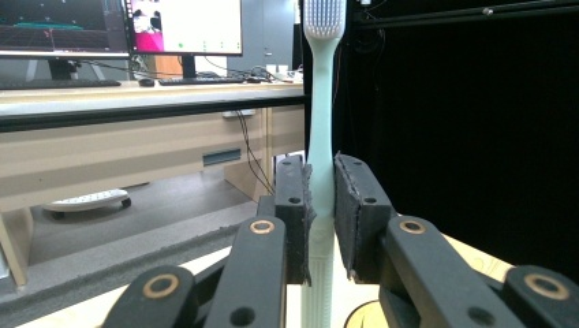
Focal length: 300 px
**Question:** Give a pixel on an upright toothbrush, and its distance along the optical axis in meters.
**Answer:** [318, 123], 0.11m

